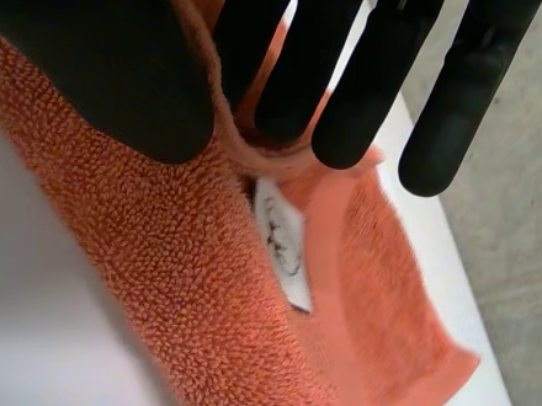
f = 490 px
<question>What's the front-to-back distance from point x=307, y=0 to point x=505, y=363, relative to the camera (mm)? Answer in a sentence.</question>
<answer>Depth difference is 340 mm.</answer>
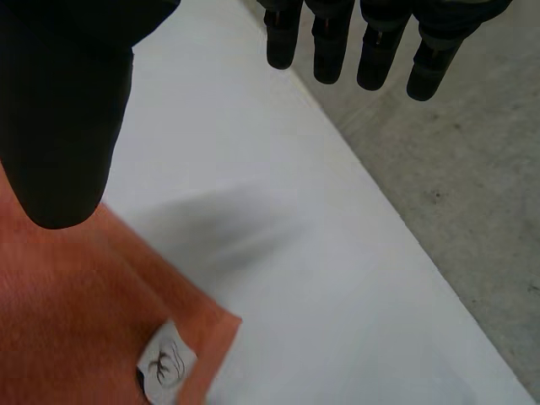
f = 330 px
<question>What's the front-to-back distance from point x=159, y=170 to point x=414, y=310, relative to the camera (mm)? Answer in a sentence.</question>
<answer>Depth difference is 148 mm.</answer>
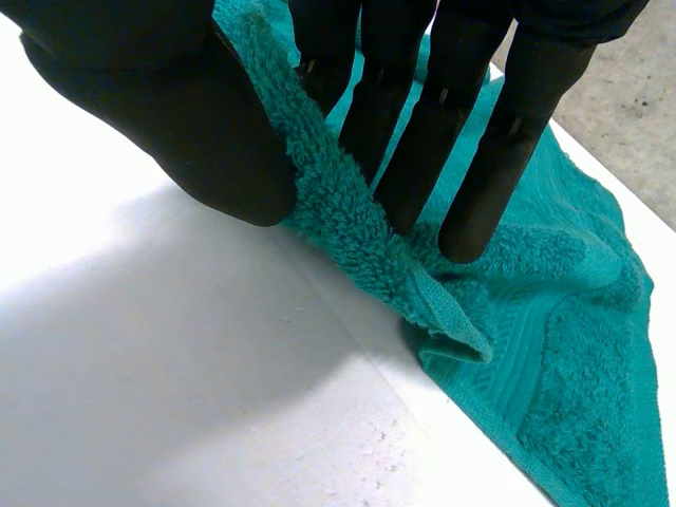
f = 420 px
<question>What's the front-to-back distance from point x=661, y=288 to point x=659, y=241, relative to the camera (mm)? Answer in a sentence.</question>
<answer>Depth difference is 102 mm.</answer>
